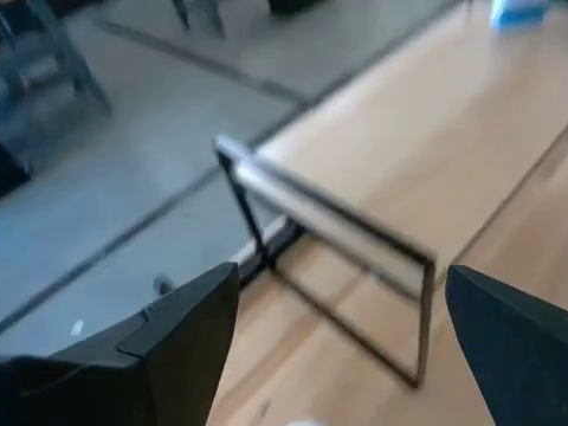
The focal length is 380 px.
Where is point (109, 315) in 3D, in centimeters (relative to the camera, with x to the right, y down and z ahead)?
(-68.4, 40.4, 156.2)

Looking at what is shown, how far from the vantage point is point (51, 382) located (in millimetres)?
41

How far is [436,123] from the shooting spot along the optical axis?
1.037 feet

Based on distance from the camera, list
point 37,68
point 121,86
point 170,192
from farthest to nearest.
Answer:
1. point 121,86
2. point 37,68
3. point 170,192

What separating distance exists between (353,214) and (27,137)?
3.04 meters

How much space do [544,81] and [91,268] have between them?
1.85 metres

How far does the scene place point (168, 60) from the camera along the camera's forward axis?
325.1 centimetres

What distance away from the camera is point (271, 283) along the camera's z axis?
0.43 m

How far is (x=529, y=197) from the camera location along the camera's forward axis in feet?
1.38

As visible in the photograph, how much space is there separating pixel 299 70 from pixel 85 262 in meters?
1.76

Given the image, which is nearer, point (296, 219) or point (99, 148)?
point (296, 219)

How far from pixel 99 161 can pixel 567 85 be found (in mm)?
2487

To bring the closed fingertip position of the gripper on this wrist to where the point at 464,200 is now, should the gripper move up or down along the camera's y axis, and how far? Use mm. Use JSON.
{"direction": "up", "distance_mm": 29}

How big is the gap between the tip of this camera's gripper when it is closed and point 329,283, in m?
0.31

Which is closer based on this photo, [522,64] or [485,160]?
[485,160]

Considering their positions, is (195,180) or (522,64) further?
(195,180)

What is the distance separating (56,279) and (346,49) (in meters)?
2.25

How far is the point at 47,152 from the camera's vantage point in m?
2.62

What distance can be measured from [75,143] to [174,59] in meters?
1.12

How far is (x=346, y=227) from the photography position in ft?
0.86

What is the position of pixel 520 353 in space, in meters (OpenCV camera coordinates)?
(0.047, 0.028, 0.072)

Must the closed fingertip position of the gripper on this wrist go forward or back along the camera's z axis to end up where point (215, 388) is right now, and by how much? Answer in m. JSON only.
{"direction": "back", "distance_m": 0.019}

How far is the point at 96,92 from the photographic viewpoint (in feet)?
9.26

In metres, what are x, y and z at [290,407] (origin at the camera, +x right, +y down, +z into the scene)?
(0.006, 0.170, 0.333)

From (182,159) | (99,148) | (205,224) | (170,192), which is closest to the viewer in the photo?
(205,224)

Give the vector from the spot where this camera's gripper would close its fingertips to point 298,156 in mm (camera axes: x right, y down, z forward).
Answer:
(-6, -68, 222)

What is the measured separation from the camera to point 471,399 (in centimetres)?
29.8
